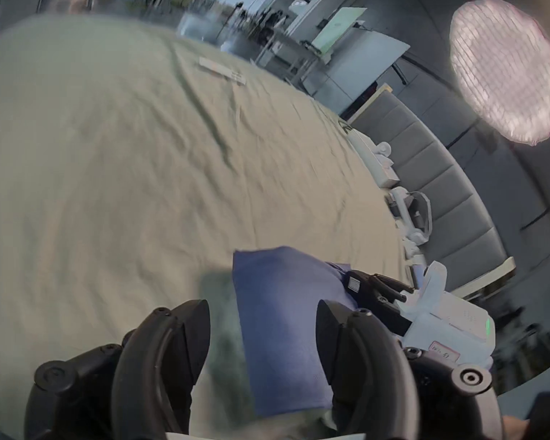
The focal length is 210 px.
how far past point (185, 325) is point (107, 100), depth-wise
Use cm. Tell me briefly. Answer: 11.3 cm, approximately.
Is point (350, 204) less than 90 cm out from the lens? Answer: yes
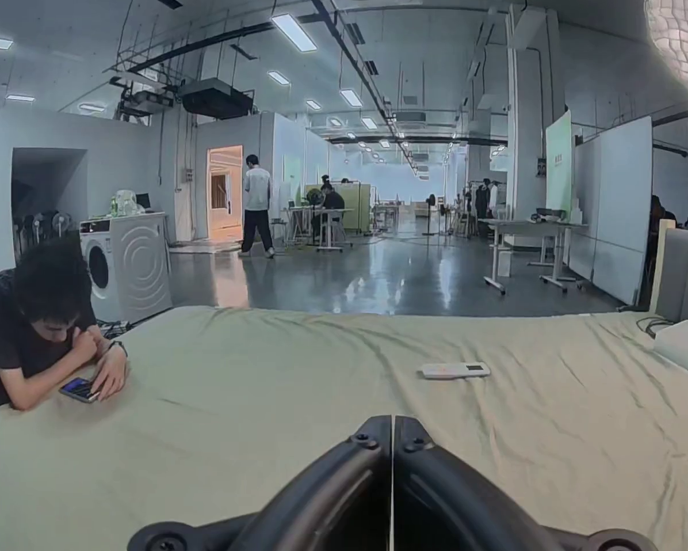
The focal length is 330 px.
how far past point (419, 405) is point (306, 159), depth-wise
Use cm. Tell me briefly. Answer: 694.6 cm, approximately.
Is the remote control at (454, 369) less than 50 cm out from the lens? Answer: no
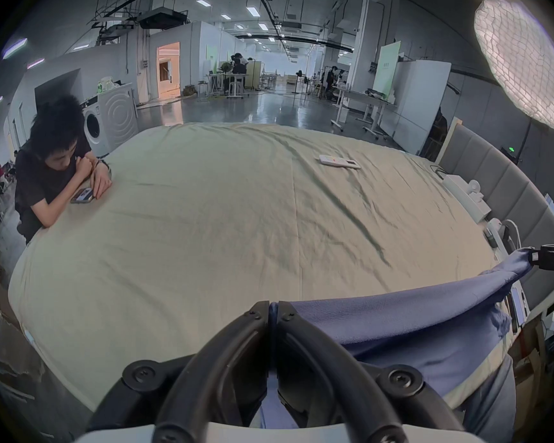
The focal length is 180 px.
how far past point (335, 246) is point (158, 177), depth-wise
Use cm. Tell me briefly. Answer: 12.3 cm, approximately.
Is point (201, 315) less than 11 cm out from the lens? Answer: no
